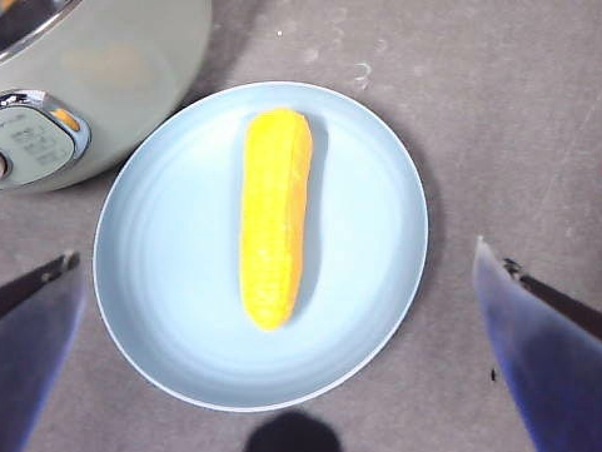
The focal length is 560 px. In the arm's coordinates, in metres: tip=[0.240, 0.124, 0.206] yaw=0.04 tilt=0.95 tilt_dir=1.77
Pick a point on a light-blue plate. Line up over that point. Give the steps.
Light-blue plate: at (275, 367)
Going straight down, the gripper lands at: (359, 402)
Error right in the image: about -0.043 m
Error up in the image: about 0.018 m
Image right, in the arm's axes = (cos(yaw), sin(yaw)) = (cos(0.04), sin(0.04)) = (0.999, 0.040)
Image up, in the arm's axes = (-sin(yaw), cos(yaw)) = (-0.040, 0.999)
Move = error right * image right + error up * image up = -0.043 * (0.999, 0.040) + 0.018 * (-0.040, 0.999) = (-0.044, 0.016) m
New position = tip + move = (0.240, 0.124) + (-0.044, 0.016) = (0.196, 0.140) m
Length of the move = sqrt((-0.044)^2 + 0.016^2) = 0.047 m
Lined up before moving (within 0.02 m)? 0.047 >= 0.02, so no
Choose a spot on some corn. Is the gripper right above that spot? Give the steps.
Corn: at (278, 150)
Going straight down, the gripper lands at: (359, 402)
Error right in the image: about -0.035 m
Error up in the image: about 0.129 m
Image right, in the arm's axes = (cos(yaw), sin(yaw)) = (cos(0.04), sin(0.04)) = (0.999, 0.040)
Image up, in the arm's axes = (-sin(yaw), cos(yaw)) = (-0.040, 0.999)
Move = error right * image right + error up * image up = -0.035 * (0.999, 0.040) + 0.129 * (-0.040, 0.999) = (-0.040, 0.127) m
New position = tip + move = (0.240, 0.124) + (-0.040, 0.127) = (0.200, 0.251) m
Length of the move = sqrt((-0.040)^2 + 0.127^2) = 0.133 m
Lined up (within 0.02 m)? 0.133 >= 0.02, so no
